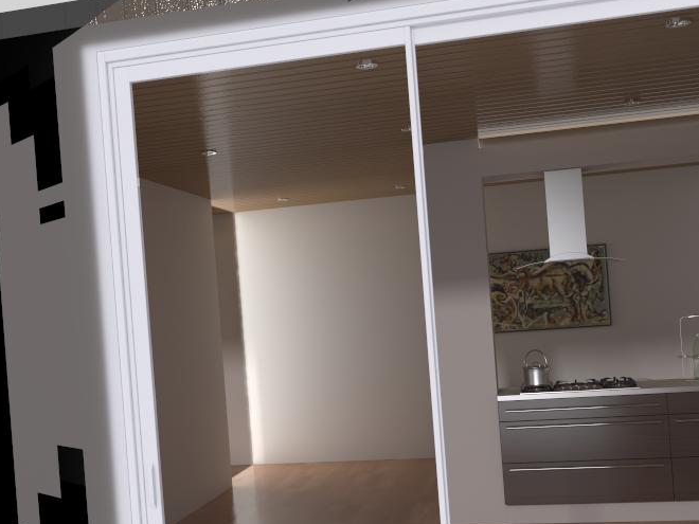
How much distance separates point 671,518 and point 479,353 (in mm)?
1680

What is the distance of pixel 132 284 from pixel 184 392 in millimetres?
4365

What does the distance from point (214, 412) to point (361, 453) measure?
6.54 feet

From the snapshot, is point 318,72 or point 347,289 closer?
point 318,72

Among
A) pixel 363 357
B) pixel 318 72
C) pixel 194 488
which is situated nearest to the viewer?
pixel 318 72

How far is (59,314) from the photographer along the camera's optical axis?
3473 mm

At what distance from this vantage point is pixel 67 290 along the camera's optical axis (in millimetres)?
3470

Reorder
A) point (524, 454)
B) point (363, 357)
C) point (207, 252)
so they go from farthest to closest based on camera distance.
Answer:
point (363, 357) → point (207, 252) → point (524, 454)

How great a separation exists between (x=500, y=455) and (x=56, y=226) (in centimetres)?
403

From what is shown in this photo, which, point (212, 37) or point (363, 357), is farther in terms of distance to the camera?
point (363, 357)

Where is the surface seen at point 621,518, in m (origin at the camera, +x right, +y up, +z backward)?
(1.84, -1.74, -6.39)

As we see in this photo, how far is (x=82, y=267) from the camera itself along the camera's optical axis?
3463mm

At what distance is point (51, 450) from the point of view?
346cm

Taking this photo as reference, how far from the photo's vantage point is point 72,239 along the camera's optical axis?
11.4ft

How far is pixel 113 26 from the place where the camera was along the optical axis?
3472mm

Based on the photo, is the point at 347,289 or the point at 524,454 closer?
the point at 524,454

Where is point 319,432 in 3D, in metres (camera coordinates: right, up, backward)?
(-0.32, -1.79, -9.77)

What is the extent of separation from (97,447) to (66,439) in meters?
0.13

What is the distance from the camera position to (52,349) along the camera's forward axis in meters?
3.47

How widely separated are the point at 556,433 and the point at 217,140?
3.00m

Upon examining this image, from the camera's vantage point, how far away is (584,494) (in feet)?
20.9

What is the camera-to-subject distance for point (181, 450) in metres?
7.48

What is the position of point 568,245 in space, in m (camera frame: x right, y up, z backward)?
(1.51, 0.11, -6.60)
